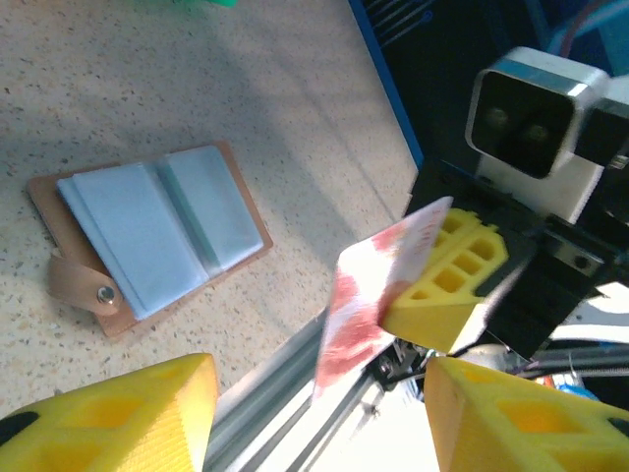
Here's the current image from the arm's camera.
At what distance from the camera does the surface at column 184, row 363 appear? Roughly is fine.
8cm.
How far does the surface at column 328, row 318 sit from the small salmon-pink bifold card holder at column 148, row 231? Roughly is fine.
18cm.
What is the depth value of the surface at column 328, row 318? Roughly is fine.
12cm.
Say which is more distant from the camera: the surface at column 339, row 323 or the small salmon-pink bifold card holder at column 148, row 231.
The small salmon-pink bifold card holder at column 148, row 231.
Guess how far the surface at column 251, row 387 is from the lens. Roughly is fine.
30cm.
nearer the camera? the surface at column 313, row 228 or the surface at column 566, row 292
The surface at column 566, row 292.
